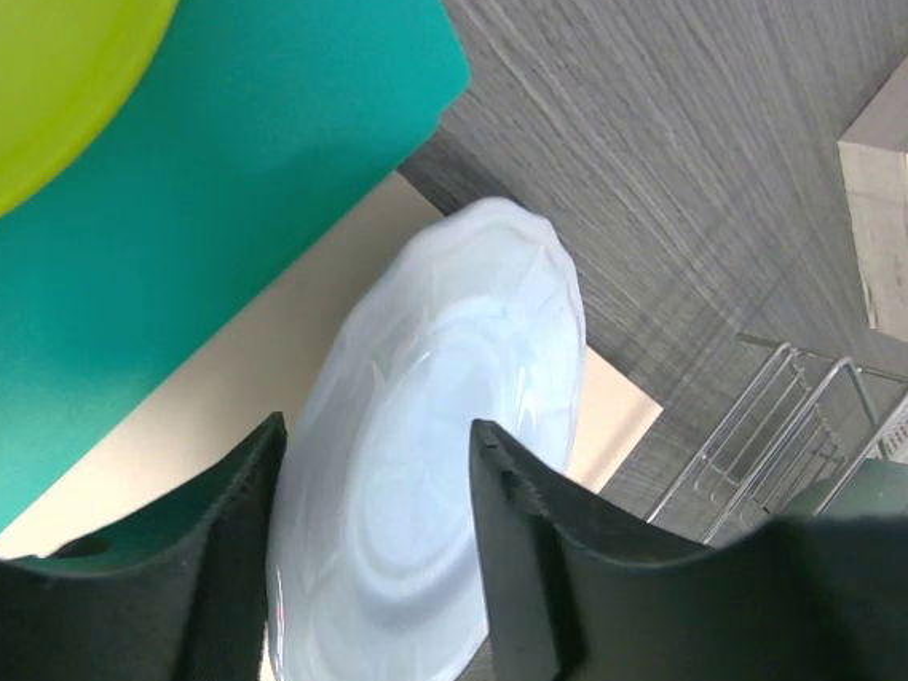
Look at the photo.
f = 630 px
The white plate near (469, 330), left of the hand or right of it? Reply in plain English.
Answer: Aligning the TCP with the white plate requires a shift to the right.
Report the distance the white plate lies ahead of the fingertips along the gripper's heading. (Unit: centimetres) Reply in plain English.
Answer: Projected onto the approach axis, the distance from the fingertips to the white plate comes to 2.4cm.
